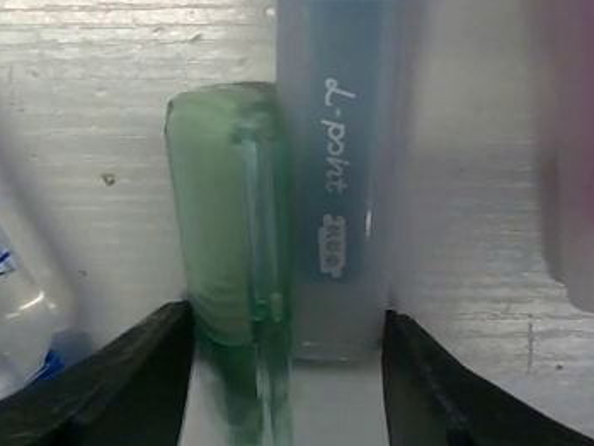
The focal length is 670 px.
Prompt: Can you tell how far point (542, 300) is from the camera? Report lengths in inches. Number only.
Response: 5.8

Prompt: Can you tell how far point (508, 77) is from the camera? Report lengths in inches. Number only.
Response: 5.2

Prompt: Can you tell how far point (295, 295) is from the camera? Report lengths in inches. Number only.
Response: 5.3

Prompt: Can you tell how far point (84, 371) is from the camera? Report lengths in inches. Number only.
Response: 4.0

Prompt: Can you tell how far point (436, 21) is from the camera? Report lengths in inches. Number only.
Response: 5.1

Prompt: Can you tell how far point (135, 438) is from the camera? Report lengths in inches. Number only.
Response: 4.1

